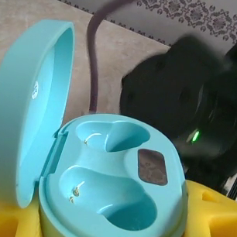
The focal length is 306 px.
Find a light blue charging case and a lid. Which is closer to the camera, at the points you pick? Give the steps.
Light blue charging case: pixel (114, 191), depth ≈ 8.1 cm
Lid: pixel (24, 114), depth ≈ 5.7 cm
Depths: 5.7 < 8.1
Answer: lid
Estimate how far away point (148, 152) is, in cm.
9.4
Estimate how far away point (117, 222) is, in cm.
8.0
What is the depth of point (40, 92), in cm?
9.4
